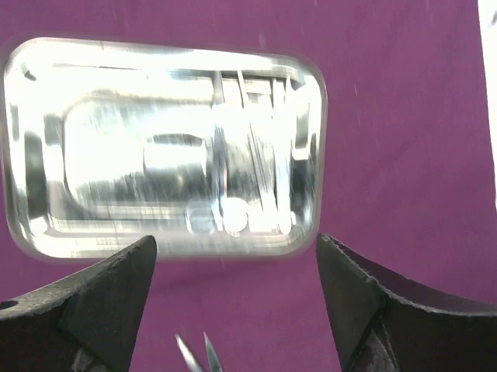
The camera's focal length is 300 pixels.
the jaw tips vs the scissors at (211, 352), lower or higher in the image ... higher
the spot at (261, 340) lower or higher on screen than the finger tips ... lower
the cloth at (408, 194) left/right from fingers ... right 15.4 cm
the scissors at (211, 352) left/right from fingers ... left 3.1 cm
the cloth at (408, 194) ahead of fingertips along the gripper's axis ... 10.3 cm
